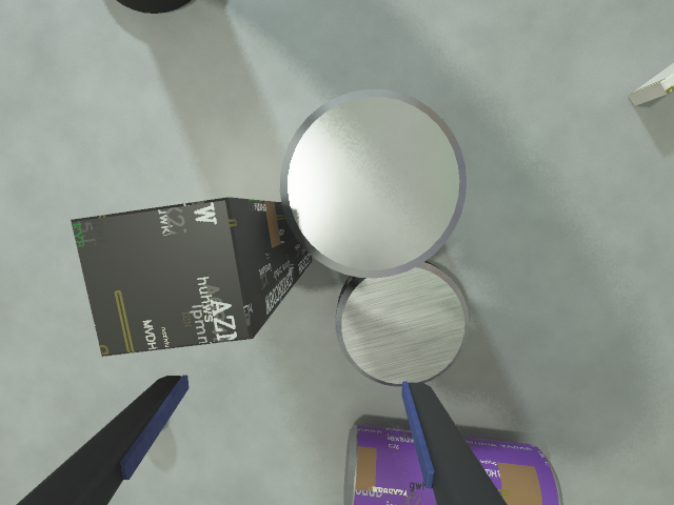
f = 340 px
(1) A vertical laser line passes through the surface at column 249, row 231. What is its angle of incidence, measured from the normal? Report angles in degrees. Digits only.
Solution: 90
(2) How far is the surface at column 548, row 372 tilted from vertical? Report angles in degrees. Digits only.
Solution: 90
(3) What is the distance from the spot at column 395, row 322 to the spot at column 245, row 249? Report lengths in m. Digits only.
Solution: 0.14
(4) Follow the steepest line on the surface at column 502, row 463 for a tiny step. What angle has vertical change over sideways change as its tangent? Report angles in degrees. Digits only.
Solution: 64
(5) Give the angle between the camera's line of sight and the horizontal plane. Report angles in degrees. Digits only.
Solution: 82
